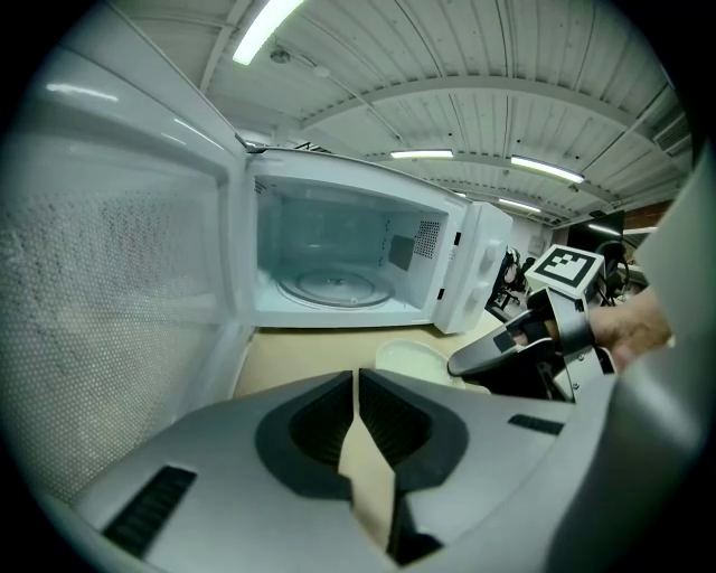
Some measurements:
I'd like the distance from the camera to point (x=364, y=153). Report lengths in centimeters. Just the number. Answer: 384.0
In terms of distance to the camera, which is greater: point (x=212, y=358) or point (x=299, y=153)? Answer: point (x=299, y=153)
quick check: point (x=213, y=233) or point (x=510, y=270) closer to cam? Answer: point (x=213, y=233)
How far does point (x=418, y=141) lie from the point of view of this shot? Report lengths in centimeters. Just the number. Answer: 277.1
